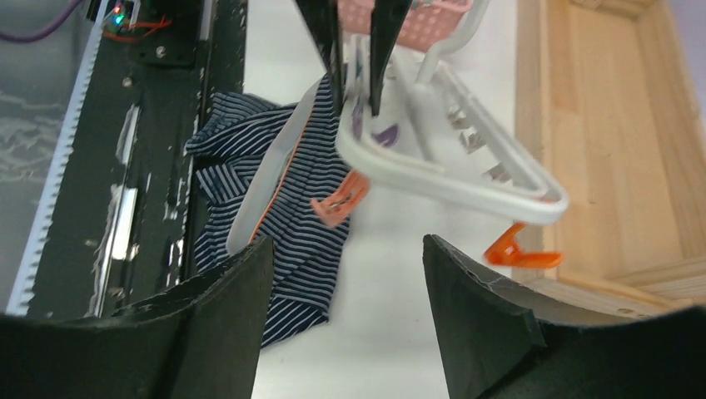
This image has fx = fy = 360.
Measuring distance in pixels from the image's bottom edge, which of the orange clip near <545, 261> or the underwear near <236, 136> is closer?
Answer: the orange clip
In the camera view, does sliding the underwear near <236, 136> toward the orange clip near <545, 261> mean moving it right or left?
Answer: right
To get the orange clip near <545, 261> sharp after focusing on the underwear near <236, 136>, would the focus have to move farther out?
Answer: no
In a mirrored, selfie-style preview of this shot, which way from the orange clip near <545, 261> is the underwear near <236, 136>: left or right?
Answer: right
